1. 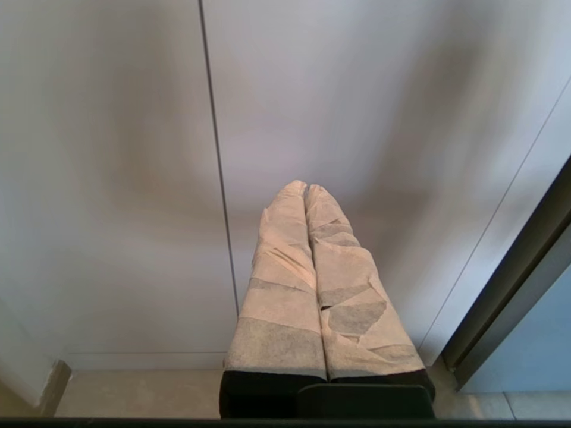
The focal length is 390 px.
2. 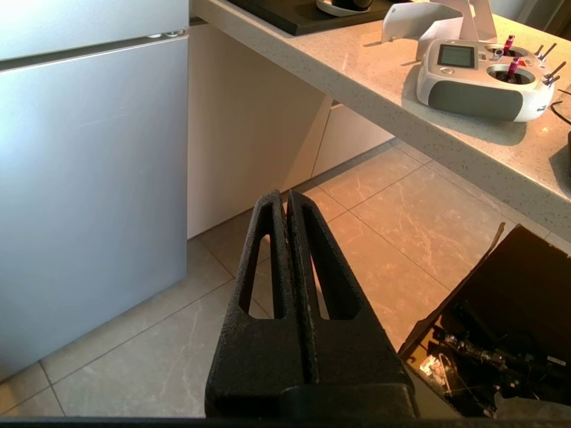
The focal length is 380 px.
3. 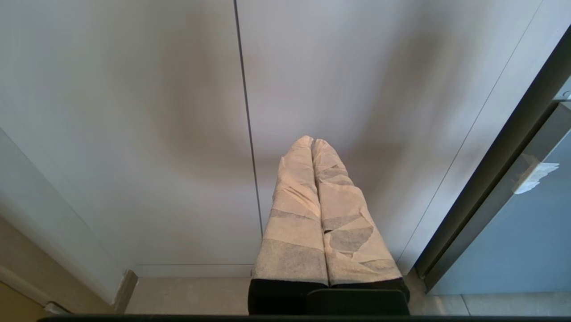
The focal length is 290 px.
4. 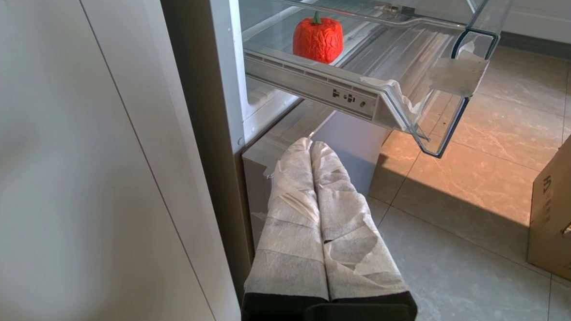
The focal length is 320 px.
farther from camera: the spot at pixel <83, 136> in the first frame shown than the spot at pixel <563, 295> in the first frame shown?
no

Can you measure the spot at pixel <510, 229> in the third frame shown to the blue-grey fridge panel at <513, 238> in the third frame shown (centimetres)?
roughly 4 centimeters

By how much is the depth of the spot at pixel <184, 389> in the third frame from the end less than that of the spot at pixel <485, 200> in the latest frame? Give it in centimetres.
39 centimeters

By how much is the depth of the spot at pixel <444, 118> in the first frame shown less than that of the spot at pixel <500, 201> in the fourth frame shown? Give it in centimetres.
82 centimeters

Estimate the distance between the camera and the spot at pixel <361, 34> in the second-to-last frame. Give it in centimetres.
roughly 47 centimeters

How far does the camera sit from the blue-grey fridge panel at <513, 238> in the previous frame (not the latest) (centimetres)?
roughly 76 centimeters

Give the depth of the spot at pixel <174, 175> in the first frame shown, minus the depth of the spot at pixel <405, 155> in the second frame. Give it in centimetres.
-131 centimeters

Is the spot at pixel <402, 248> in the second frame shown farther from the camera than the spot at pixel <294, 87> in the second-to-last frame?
yes

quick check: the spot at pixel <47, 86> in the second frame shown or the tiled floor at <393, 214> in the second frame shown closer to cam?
the spot at pixel <47, 86> in the second frame shown

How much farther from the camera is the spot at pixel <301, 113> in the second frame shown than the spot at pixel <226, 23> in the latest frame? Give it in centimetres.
90 centimeters

